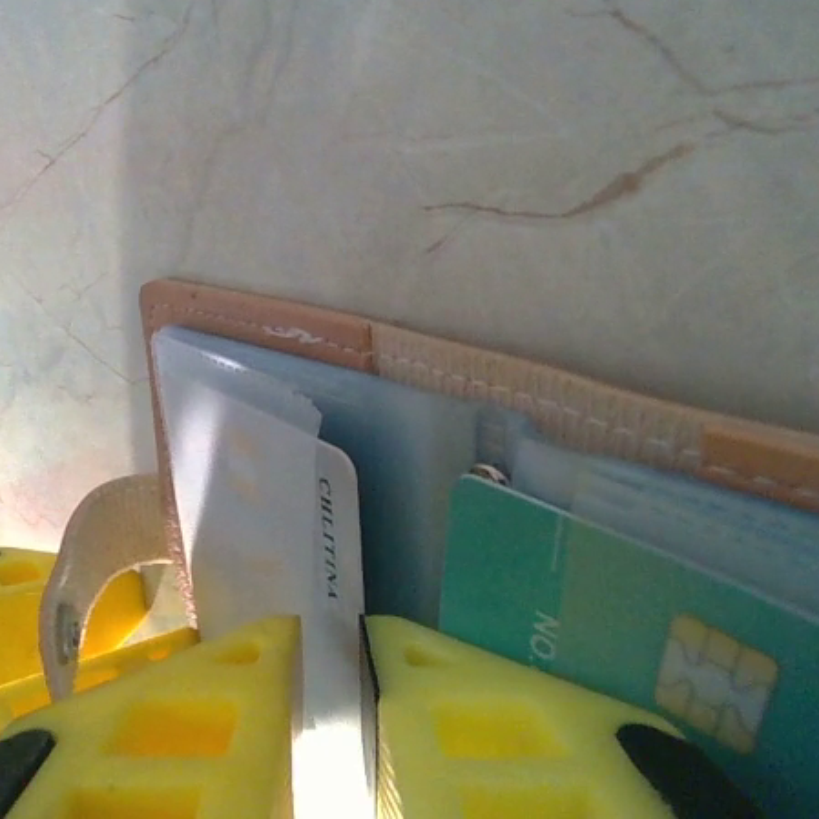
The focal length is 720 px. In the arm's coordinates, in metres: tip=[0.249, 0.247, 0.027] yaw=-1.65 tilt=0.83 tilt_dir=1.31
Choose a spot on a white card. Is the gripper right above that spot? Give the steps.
White card: pixel (283, 489)
Going straight down, the gripper lands at: (388, 617)
Gap right in the image ≈ -0.017 m
Gap up in the image ≈ 0.015 m
Image right, in the arm's axes = (cos(yaw), sin(yaw)) = (cos(-1.65), sin(-1.65)) = (-0.079, -0.997)
Image up, in the arm's axes = (-sin(yaw), cos(yaw)) = (0.997, -0.079)
Move = gap right * image right + gap up * image up = -0.017 * (-0.079, -0.997) + 0.015 * (0.997, -0.079) = (0.016, 0.016) m
Goal = tip + move = (0.249, 0.247) + (0.016, 0.016) = (0.265, 0.263) m
Length of the move = sqrt(0.016^2 + 0.016^2) = 0.023 m
Lined up (within 0.02 m)? 0.023 >= 0.02, so no
